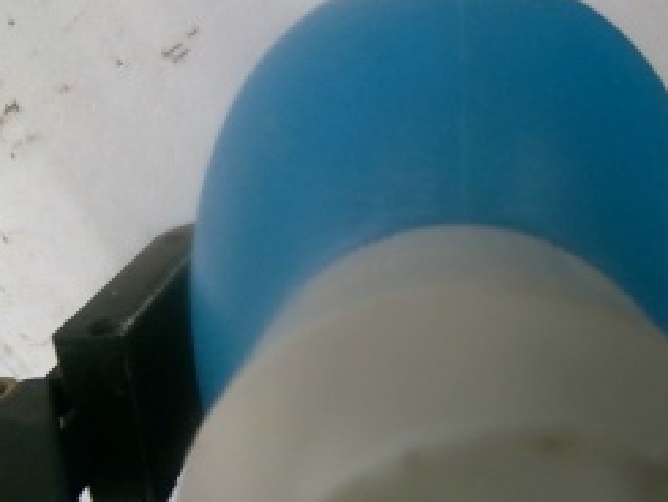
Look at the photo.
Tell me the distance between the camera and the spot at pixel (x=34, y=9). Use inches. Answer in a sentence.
The range from the camera to the spot at pixel (x=34, y=9) is 8.3 inches.

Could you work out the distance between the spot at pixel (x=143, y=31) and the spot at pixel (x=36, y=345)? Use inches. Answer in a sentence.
From the spot at pixel (x=143, y=31) to the spot at pixel (x=36, y=345) it is 5.2 inches.

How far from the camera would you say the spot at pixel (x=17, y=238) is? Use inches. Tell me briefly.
The spot at pixel (x=17, y=238) sits 9.4 inches from the camera.

